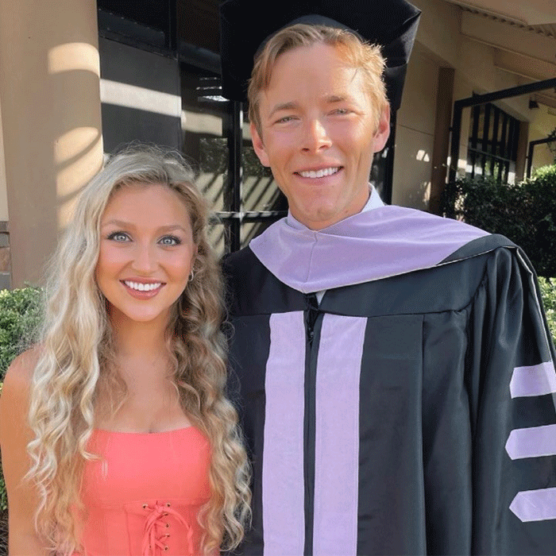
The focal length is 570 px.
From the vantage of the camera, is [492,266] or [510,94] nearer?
[492,266]

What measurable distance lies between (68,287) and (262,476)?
79cm

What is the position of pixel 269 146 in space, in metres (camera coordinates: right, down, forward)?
(-0.02, -0.38, 1.64)

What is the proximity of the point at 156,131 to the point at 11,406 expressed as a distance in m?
3.77

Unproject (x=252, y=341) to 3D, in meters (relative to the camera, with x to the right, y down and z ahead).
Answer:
(-0.08, 0.19, 1.69)

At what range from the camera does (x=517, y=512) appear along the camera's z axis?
4.68 ft

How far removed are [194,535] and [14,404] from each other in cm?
63

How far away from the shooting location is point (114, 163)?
1.70 metres

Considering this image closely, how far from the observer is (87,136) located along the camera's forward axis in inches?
150

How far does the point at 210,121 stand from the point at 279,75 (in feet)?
14.7

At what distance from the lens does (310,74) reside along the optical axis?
156 cm

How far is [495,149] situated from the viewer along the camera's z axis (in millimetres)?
12117

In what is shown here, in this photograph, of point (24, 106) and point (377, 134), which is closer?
point (377, 134)

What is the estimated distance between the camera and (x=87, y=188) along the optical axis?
167 cm

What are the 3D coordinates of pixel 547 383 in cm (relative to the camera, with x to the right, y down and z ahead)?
(68, 26, 143)

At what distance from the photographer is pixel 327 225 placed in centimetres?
172

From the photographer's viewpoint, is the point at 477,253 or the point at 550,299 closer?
the point at 477,253

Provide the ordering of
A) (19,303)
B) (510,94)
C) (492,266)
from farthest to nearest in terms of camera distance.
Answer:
1. (510,94)
2. (19,303)
3. (492,266)

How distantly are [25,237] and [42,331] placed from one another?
214 centimetres

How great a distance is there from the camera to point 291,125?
1.60m

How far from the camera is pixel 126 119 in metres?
4.72

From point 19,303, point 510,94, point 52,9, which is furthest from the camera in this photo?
point 510,94

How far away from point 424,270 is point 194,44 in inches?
185
